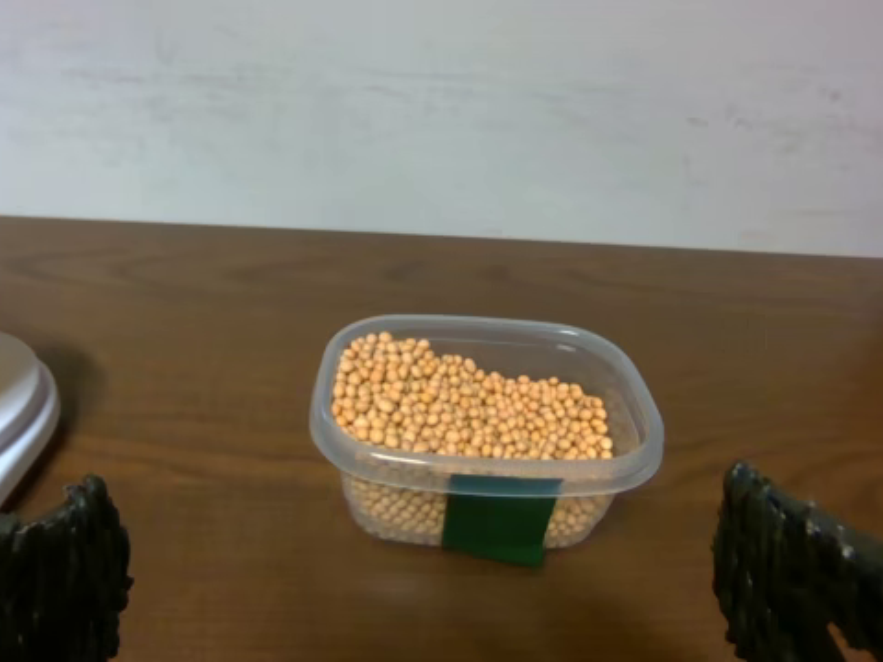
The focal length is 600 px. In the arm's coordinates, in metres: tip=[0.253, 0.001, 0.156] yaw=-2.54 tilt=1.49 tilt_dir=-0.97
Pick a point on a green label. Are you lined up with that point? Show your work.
Green label: pixel (493, 530)
Where the gripper would land if it went straight down: below the picture
Offset right in the picture ≈ 0.044 m
Offset up in the picture ≈ 0.128 m
Picture right, in the arm's axes = (cos(yaw), sin(yaw)) = (cos(-2.54), sin(-2.54)) = (-0.824, -0.566)
Picture up, in the arm's axes = (-sin(yaw), cos(yaw)) = (0.566, -0.824)
Move = offset right × picture right + offset up × picture up = 0.044 × (-0.824, -0.566) + 0.128 × (0.566, -0.824) = (0.036, -0.130) m
Target = tip + move = (0.253, 0.001) + (0.036, -0.130) = (0.289, -0.129) m
Distance to move = √(0.036² + (-0.130)²) = 0.135 m
Lined up (within 0.02 m)? 0.135 ≥ 0.02, so no
